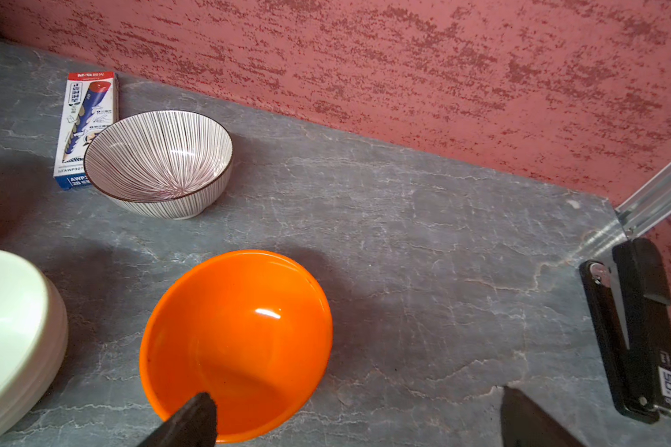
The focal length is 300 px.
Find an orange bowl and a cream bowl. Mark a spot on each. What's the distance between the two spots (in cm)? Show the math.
Orange bowl: at (239, 326), depth ≈ 22.6 cm
Cream bowl: at (1, 314), depth ≈ 20.2 cm
Gap across the image ≈ 15.4 cm
Depth gap = 22.6 - 20.2 = 2.4 cm
Total distance = √(gap across the image² + depth gap²) = √(15.4² + 2.4²) = 15.6 cm
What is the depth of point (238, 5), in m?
0.352
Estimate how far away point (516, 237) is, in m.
0.350
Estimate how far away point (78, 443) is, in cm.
18.6
